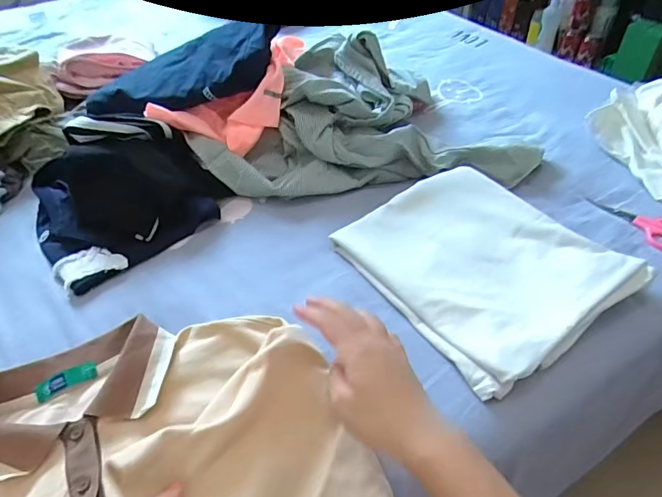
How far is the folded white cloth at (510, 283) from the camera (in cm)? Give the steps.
Edges: (414, 183), (572, 345)
Actual size ≈ 24.3 cm
Size in pixels = √((572 - 414)² + (345 - 183)²) = 226 px
Focal length ≈ 460 px
Depth = focal length · actual size / size in pixels = 460 · 24.3 / 226 = 49.5 cm
